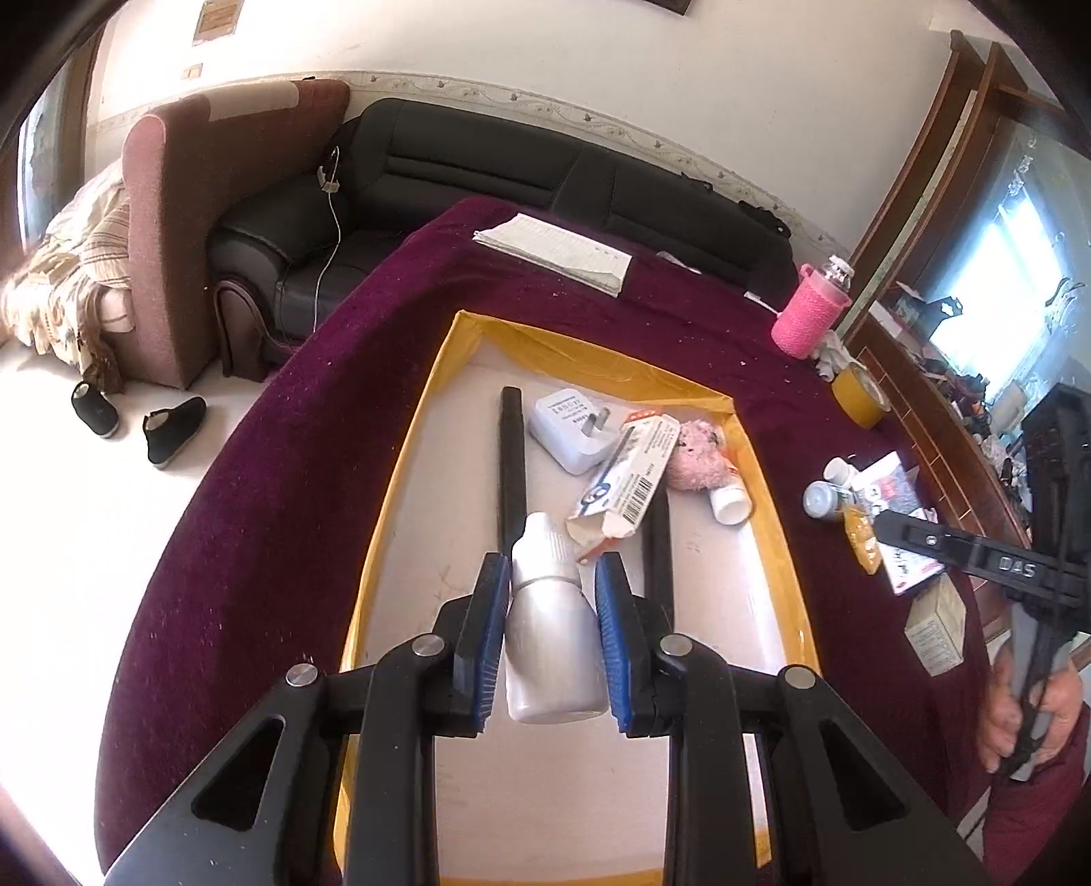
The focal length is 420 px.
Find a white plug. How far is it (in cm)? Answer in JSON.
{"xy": [566, 422], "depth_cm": 25.2}
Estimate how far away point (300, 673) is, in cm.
6.2
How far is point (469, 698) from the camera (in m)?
0.064
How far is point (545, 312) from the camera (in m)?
0.391
